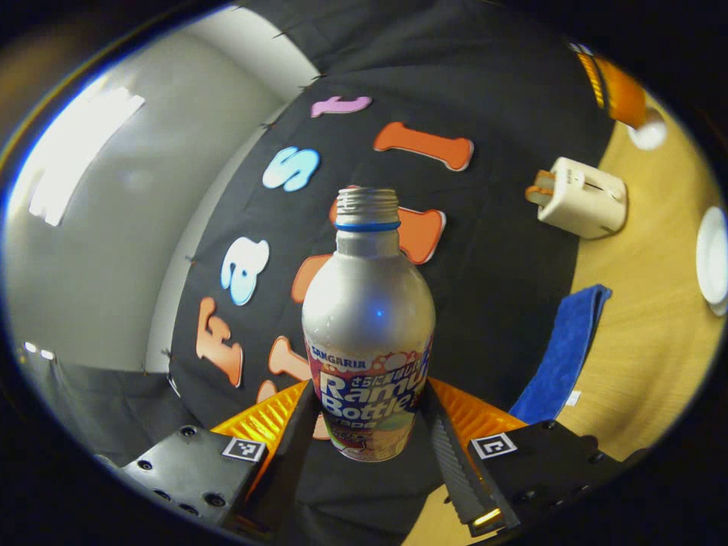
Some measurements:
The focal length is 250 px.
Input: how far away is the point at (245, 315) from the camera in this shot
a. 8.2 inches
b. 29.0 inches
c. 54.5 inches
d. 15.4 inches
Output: b.
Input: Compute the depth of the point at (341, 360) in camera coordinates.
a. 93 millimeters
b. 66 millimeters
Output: a.
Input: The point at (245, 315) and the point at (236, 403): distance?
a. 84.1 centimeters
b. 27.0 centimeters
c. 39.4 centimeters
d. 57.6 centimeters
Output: c.
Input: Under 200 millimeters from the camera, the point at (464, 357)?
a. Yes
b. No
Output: b.
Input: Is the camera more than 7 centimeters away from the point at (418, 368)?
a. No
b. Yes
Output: b.
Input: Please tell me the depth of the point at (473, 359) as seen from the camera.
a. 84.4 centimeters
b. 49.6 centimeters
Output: b.
